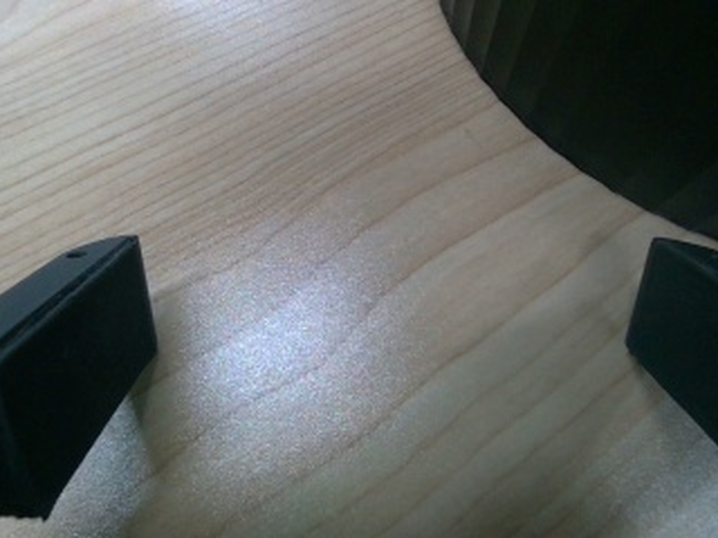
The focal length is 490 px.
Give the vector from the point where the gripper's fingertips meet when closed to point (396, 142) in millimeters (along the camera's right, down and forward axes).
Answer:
(-3, -36, 1)

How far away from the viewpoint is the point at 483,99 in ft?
0.390

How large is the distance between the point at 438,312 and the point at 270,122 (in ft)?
0.196

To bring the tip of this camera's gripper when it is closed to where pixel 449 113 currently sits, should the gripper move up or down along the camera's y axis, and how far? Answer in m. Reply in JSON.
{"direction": "up", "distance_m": 0.044}

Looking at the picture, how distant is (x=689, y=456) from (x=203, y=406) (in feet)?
0.296

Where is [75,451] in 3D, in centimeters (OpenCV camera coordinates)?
(-3.8, 2.5, 6.5)

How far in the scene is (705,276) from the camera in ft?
0.229

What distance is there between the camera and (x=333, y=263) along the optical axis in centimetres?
10.2

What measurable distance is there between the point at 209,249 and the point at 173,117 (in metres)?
0.037

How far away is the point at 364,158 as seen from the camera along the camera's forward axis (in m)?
0.112

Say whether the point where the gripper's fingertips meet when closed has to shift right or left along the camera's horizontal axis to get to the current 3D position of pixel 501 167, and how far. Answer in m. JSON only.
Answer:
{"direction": "right", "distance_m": 0.022}

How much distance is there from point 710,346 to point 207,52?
0.124 m

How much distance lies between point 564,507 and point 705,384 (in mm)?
32

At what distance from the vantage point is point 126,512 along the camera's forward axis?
83 mm

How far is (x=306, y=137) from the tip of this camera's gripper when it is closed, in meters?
0.044

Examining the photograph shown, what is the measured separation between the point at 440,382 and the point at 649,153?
0.060 m

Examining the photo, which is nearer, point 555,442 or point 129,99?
point 555,442

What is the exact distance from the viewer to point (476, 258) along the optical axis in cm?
10.3

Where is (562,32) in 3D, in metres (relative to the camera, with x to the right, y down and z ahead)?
(0.038, -0.044, 0.089)

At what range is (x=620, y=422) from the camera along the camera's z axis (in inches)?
3.56

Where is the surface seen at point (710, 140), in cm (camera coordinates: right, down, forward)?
(6.0, -2.2, 8.2)

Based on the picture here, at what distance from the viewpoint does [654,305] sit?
0.262 feet

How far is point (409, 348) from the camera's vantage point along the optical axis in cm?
9.5

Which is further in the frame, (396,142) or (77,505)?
(396,142)

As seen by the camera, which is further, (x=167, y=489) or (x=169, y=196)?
(x=169, y=196)
